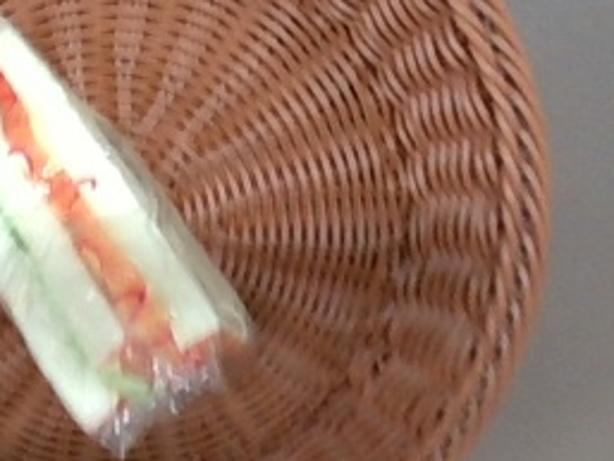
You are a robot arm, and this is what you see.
Could you estimate how far pixel (421, 213) is from the camera?
0.356 m.

Can you tell how far pixel (455, 194) is from the camera?
0.342 m.

Along the viewing direction, how far away is pixel (271, 125)?
0.344 m.

